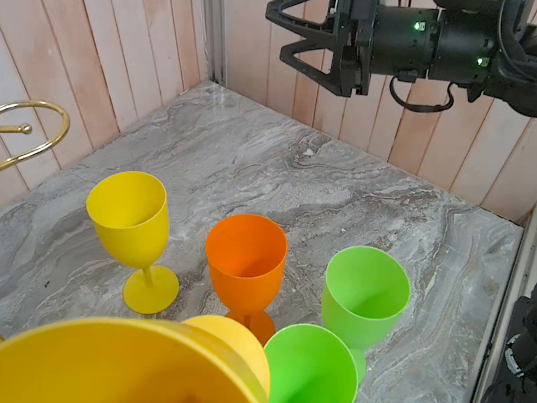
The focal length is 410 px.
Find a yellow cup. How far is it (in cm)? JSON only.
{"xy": [129, 198], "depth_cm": 47.4}
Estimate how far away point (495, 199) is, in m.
0.760
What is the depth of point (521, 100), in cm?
34.2
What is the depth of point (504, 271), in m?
0.625
